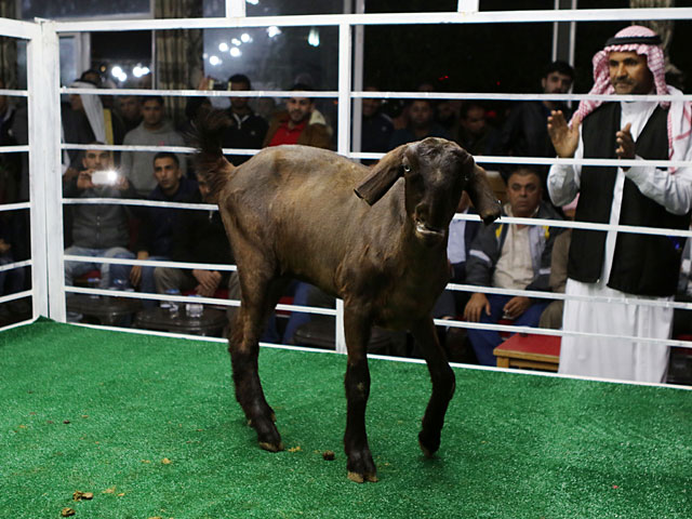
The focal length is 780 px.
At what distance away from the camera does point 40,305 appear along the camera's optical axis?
5238 millimetres

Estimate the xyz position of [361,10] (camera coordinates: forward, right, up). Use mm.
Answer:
(7113, 143, 2278)

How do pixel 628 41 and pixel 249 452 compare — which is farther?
pixel 628 41

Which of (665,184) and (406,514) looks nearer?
(406,514)

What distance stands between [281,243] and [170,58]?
16.9 ft

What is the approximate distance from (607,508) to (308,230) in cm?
155

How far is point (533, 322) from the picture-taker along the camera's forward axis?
511 cm

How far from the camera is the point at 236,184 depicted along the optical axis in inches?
137

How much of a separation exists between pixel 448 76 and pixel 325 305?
2.70 meters

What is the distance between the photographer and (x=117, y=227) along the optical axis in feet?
19.6

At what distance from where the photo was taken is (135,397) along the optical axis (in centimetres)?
386

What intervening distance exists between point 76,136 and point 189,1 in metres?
2.03

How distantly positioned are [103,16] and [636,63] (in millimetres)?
5977

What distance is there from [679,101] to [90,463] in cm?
344

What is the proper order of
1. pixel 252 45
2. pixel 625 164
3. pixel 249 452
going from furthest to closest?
pixel 252 45 > pixel 625 164 > pixel 249 452

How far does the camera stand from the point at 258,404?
337 centimetres

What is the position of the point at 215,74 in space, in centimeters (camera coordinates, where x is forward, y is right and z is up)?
(755, -126, 180)

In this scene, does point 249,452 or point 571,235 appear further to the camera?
point 571,235

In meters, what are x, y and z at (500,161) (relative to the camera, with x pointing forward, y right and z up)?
(4.25, 0.84, 0.53)

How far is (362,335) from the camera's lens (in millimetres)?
2998

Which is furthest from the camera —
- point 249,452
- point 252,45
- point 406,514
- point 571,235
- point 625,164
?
point 252,45

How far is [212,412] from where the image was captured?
12.1ft

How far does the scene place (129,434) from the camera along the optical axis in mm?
3385
